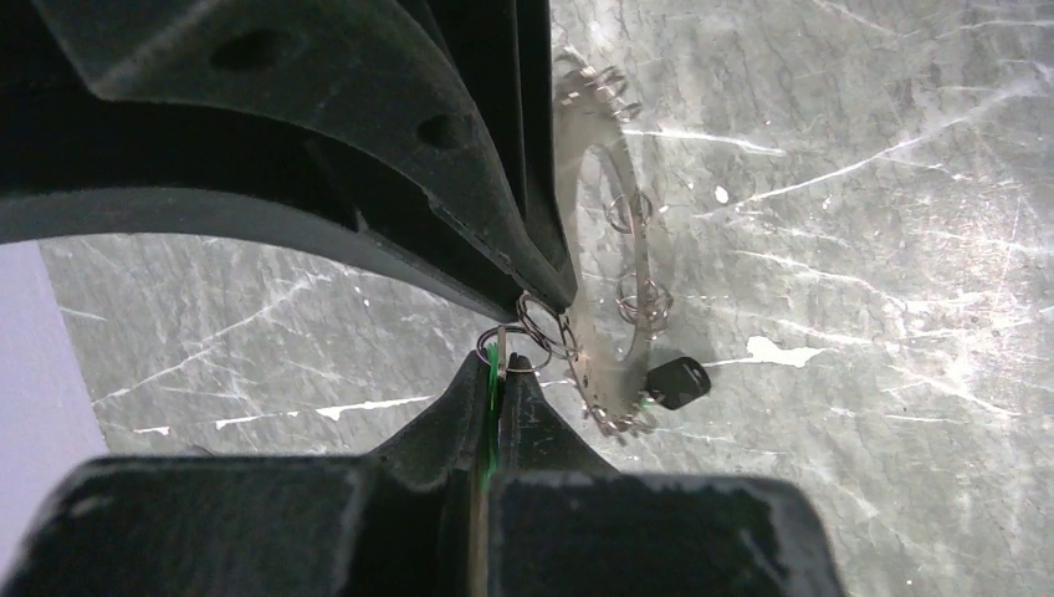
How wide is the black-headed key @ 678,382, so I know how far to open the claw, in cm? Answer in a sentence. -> The estimated width of the black-headed key @ 678,382 is 3.2 cm.
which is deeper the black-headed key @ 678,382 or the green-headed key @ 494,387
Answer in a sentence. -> Between the green-headed key @ 494,387 and the black-headed key @ 678,382, the one that lies farther from the camera is the black-headed key.
